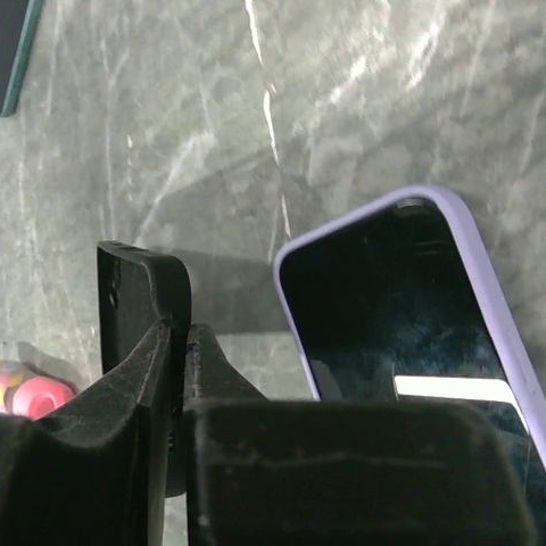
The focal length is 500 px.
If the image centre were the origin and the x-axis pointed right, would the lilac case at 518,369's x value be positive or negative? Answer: Positive
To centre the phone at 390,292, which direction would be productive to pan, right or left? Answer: Right
